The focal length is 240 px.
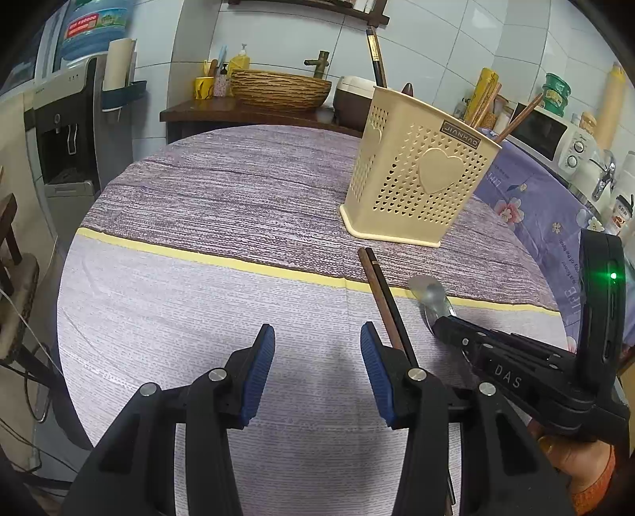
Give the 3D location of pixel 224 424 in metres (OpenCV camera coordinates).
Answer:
(-0.029, 0.049, 0.060)

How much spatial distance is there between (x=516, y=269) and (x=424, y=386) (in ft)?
1.292

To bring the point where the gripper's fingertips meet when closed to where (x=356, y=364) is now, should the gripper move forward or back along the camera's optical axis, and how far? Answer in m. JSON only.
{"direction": "forward", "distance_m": 0.027}

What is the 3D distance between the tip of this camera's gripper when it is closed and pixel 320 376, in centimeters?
4.0

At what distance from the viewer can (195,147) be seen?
13.89 inches

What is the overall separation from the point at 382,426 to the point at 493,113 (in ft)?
4.697

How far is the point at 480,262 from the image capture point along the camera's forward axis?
0.301 metres

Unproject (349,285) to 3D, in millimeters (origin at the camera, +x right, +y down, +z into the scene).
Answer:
(27, 17, 210)

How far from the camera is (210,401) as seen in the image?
0.199ft

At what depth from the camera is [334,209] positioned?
29.1 centimetres

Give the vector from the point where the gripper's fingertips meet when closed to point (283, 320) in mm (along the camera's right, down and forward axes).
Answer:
(-25, 4, 39)

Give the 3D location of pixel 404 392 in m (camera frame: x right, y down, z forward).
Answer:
(0.028, 0.041, 0.068)

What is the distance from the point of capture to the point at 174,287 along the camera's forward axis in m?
0.164

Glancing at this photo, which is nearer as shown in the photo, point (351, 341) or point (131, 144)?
point (351, 341)

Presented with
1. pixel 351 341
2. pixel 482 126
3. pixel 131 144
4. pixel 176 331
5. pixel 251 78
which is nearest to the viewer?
pixel 176 331

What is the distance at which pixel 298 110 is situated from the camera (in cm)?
73.3

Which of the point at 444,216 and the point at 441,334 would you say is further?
the point at 444,216

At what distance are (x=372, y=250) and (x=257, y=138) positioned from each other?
1.172 feet

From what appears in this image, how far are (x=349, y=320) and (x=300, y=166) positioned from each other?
275 millimetres

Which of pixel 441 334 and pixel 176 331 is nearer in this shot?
pixel 176 331

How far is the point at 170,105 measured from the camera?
0.633 meters

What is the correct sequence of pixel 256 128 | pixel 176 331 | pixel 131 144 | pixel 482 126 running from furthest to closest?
pixel 482 126
pixel 131 144
pixel 256 128
pixel 176 331

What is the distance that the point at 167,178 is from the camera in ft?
0.873

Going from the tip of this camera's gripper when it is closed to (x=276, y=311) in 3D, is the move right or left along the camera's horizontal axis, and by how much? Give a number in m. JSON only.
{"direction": "left", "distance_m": 0.030}

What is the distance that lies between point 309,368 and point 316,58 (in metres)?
1.271

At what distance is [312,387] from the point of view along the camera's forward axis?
139 millimetres

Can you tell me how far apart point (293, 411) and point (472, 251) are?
1.094 feet
